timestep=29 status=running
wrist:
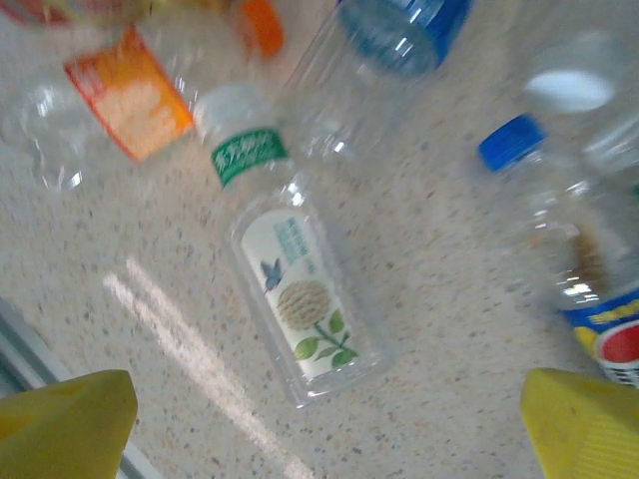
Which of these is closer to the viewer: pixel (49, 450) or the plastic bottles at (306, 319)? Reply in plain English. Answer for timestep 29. Looks like pixel (49, 450).
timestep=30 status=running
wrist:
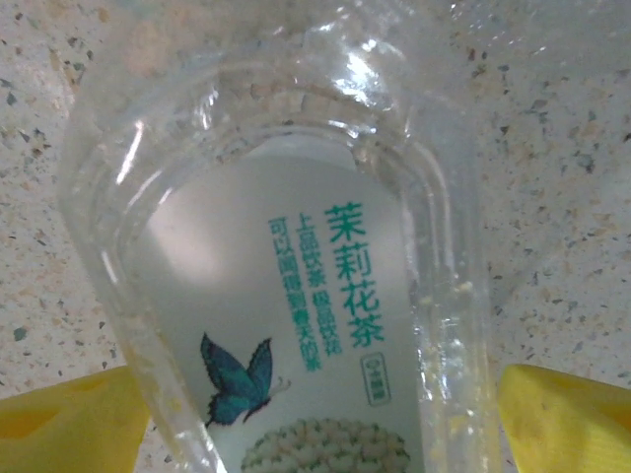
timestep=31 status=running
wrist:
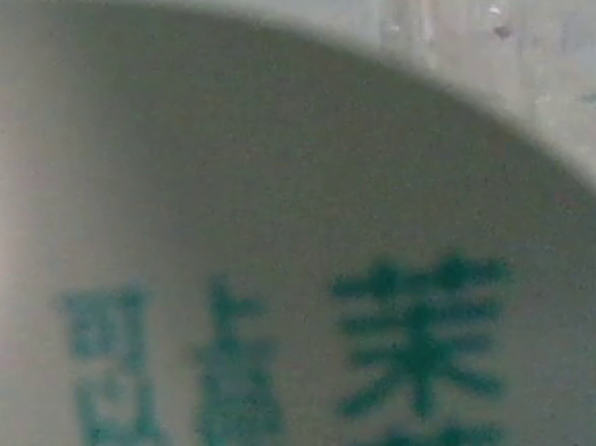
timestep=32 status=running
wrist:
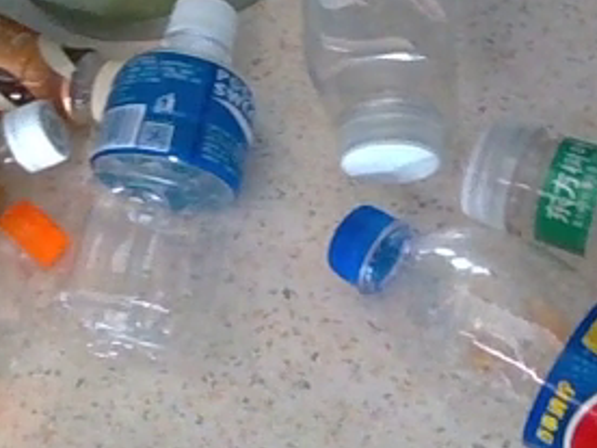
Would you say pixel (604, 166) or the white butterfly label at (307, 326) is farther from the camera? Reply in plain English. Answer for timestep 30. I'd go with pixel (604, 166).
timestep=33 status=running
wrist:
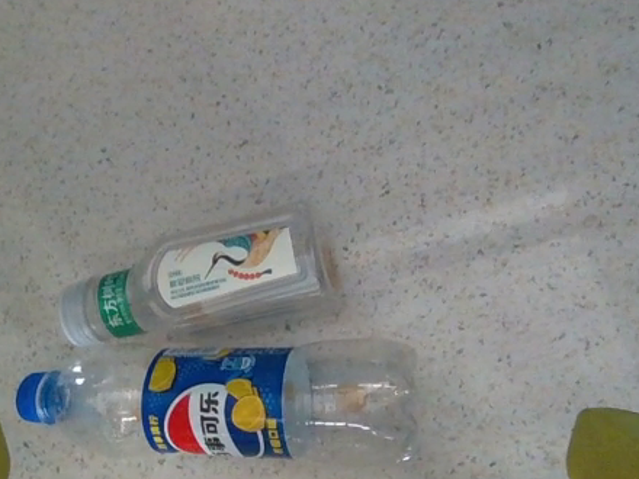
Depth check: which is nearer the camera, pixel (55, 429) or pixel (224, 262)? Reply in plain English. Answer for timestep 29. Pixel (55, 429) is closer to the camera.
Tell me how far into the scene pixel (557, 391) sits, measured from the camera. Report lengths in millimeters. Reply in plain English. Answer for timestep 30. Depth: 73 millimetres.
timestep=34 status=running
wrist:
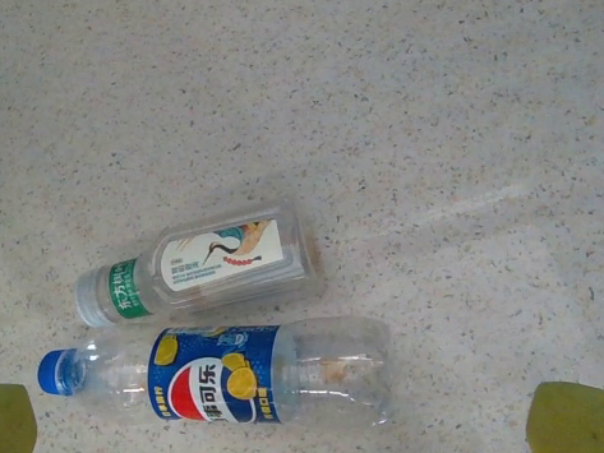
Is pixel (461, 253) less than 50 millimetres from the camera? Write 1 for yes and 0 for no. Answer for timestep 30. 0
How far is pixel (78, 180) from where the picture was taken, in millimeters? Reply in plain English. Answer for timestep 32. Somewhere near 410 millimetres.
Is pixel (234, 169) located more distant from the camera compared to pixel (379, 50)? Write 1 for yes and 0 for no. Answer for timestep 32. 1
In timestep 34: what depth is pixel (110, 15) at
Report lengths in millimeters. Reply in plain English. That's 451 millimetres.
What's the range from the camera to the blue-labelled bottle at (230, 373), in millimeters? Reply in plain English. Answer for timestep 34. Roughly 276 millimetres.
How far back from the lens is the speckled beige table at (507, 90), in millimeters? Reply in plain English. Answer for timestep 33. Depth: 354 millimetres.
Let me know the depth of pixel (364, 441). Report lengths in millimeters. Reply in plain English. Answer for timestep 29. Somewhere near 227 millimetres.
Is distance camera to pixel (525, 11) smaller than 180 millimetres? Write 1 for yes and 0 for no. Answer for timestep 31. 1
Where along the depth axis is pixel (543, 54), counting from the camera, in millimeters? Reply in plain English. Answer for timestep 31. Roughly 101 millimetres.
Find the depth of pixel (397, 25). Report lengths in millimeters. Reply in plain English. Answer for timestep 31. 98 millimetres from the camera.
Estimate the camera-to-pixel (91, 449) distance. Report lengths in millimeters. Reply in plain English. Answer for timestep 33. Around 346 millimetres.
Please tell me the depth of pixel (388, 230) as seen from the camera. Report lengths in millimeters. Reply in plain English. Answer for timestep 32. Maybe 314 millimetres.
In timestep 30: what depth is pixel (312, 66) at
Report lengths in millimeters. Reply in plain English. Looks like 91 millimetres.
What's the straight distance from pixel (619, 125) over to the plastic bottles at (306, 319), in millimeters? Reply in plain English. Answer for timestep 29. ~176 millimetres
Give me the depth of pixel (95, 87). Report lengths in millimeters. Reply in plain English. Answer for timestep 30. I'd say 91 millimetres.
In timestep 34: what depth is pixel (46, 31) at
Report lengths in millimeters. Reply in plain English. Around 463 millimetres.
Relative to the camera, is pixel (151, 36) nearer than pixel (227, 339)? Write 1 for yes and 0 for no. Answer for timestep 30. 0
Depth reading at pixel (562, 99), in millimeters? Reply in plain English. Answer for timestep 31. Estimated at 103 millimetres.
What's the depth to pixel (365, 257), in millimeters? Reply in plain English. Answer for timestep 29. Approximately 233 millimetres.
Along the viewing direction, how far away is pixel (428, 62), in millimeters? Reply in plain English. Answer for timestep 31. 100 millimetres, roughly.
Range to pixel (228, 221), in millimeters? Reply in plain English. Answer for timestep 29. Pixel (228, 221) sits about 198 millimetres away.
